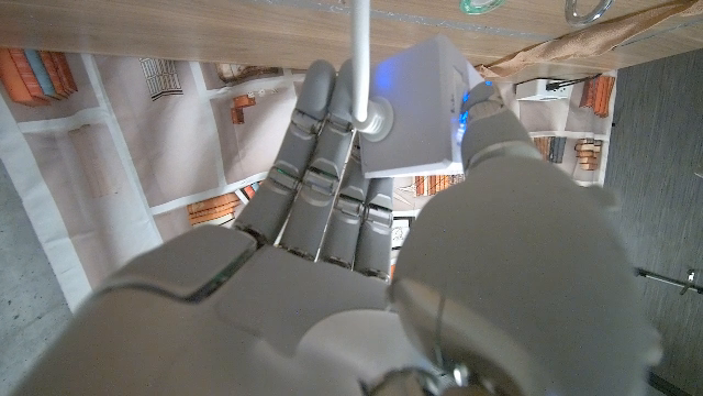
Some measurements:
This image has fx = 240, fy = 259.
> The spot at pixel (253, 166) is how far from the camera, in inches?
The camera is 23.2 in from the spot at pixel (253, 166).
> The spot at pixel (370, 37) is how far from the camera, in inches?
The camera is 17.1 in from the spot at pixel (370, 37).
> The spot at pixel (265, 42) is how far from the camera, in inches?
The camera is 17.2 in from the spot at pixel (265, 42).
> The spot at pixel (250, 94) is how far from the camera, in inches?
The camera is 22.1 in from the spot at pixel (250, 94).
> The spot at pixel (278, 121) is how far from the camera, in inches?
The camera is 23.0 in from the spot at pixel (278, 121).
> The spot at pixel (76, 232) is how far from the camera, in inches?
The camera is 20.6 in from the spot at pixel (76, 232).
